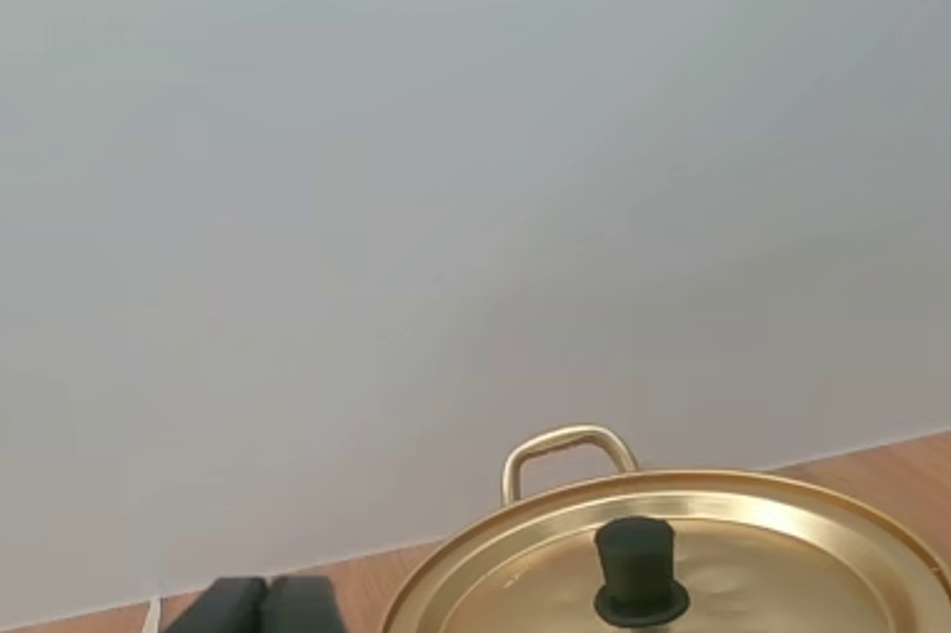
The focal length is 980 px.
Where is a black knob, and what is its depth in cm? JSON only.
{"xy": [644, 596], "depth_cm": 29.2}
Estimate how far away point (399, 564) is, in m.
0.517
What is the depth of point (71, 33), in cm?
42.2
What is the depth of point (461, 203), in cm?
45.5
